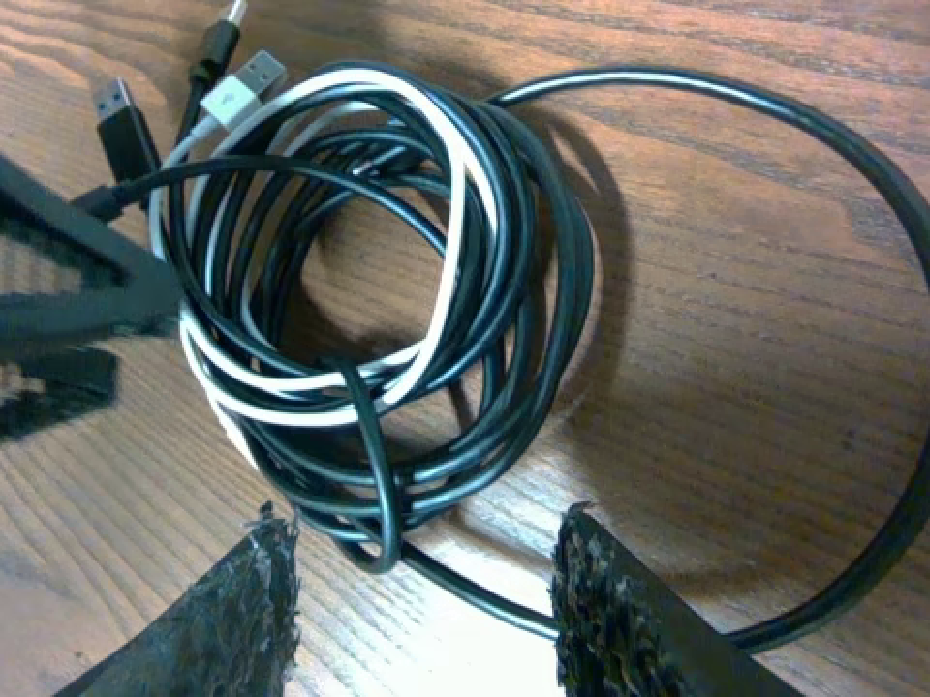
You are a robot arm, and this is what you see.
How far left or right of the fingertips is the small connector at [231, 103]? Left by 5.4 cm
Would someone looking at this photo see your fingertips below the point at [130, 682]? No
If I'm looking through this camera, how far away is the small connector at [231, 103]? ~18.4 cm
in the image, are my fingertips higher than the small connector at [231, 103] No
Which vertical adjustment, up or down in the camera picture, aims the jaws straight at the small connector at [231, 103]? Up
